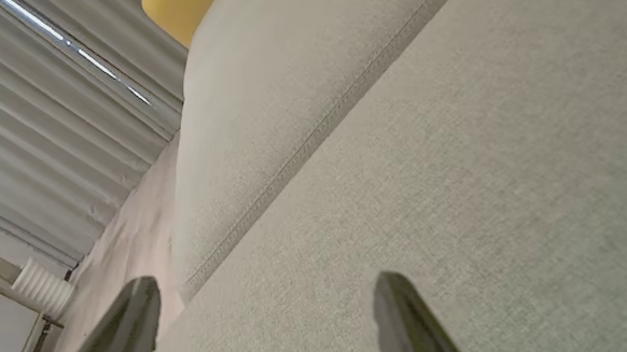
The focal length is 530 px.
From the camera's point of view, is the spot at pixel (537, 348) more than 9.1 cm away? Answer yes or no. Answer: yes
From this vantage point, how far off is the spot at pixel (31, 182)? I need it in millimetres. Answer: approx. 3705 mm
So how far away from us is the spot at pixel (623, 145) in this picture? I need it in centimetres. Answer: approx. 20.3 cm
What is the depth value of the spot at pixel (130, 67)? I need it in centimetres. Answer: approx. 358.8 cm
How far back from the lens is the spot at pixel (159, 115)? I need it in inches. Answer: approx. 146.9 in
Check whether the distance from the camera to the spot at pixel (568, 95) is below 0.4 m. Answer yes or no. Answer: yes
